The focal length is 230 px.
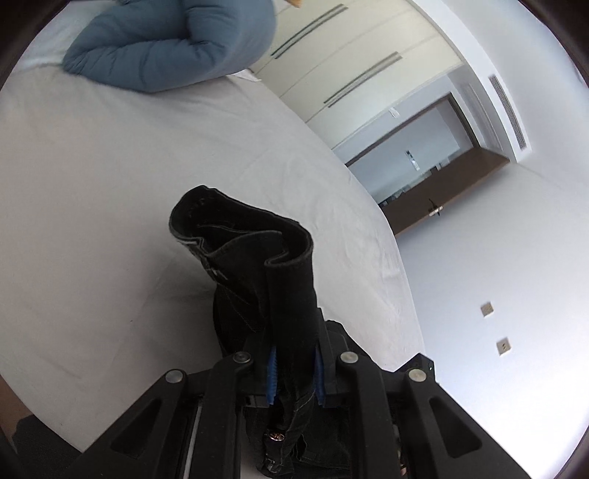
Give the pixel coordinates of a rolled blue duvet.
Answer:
(176, 44)

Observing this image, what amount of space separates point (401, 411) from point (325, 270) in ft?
1.414

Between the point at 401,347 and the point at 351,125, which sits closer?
the point at 401,347

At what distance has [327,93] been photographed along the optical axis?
2.325 m

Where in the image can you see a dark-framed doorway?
(434, 165)

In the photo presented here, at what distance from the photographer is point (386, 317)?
62.0 cm

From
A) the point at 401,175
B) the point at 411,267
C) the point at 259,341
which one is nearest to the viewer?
the point at 259,341

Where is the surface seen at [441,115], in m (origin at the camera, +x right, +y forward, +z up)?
(2.388, 2.553, 2.197)

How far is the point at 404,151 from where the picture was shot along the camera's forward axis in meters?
3.210

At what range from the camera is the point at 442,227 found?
2.470 m

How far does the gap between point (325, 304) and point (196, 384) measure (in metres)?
0.377

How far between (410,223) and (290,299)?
316.6cm

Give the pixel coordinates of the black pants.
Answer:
(257, 258)

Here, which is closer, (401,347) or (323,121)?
(401,347)

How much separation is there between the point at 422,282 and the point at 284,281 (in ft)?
8.847

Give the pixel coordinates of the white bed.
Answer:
[110, 184]

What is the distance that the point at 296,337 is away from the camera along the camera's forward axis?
0.090 metres

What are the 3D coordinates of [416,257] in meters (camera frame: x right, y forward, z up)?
(1.564, 2.557, -0.073)

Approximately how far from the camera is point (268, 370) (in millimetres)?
76

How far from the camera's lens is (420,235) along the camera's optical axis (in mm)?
2687

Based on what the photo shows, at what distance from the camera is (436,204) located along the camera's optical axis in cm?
256.7
